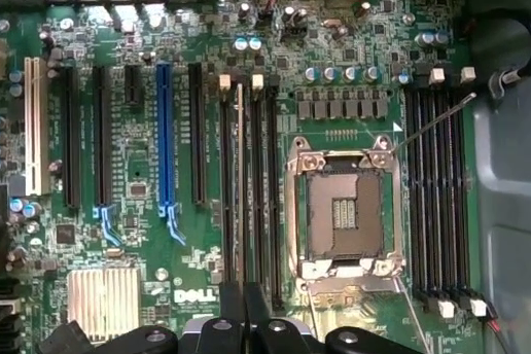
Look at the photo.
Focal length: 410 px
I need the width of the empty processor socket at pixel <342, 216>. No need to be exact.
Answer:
Somewhere near 8 centimetres.
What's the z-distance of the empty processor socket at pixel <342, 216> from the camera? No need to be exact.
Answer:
27 centimetres.
